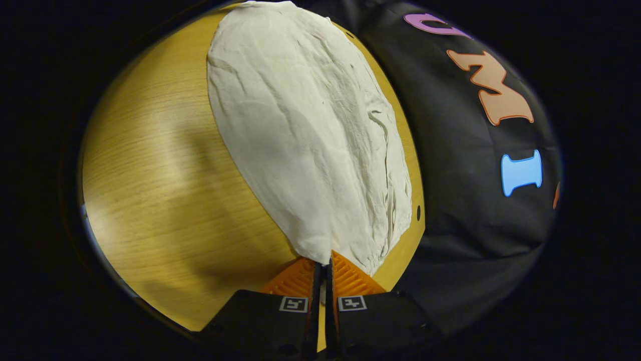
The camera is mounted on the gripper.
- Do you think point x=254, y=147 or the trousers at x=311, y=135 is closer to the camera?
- Point x=254, y=147.
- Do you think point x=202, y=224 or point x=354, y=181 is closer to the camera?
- Point x=202, y=224.
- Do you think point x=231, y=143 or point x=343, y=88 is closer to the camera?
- Point x=231, y=143.
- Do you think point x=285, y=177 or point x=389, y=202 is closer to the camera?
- Point x=285, y=177.
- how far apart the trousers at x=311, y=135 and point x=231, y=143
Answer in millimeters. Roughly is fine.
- 62mm.
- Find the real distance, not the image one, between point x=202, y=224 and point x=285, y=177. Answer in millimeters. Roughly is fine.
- 66mm.
